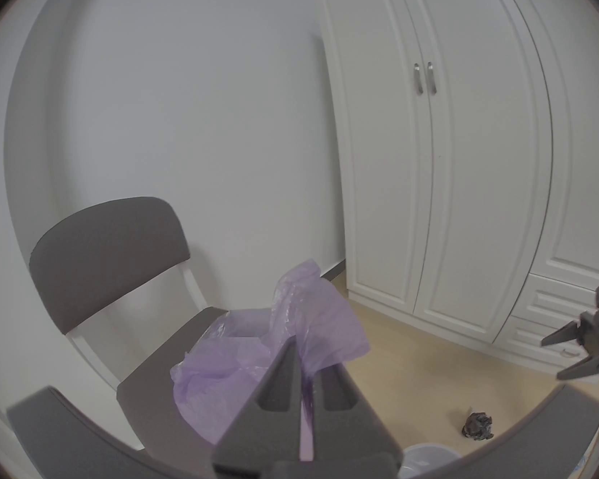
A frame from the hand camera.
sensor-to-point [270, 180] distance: 82 centimetres.
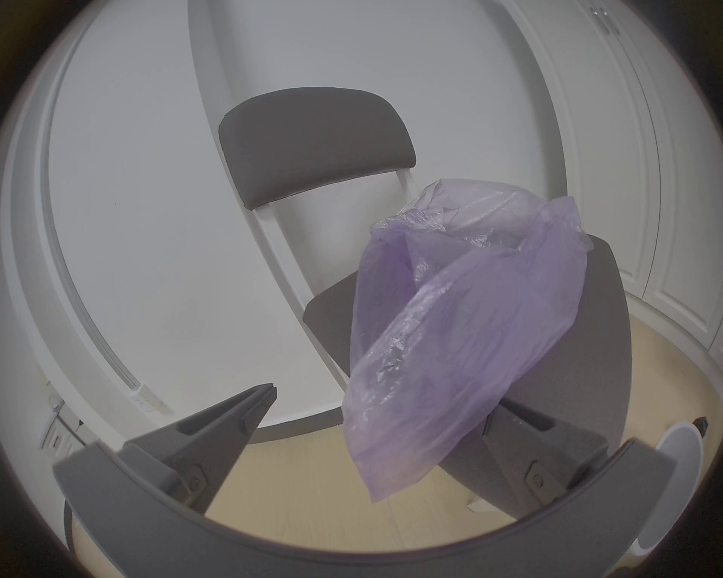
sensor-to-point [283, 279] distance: 33 centimetres.
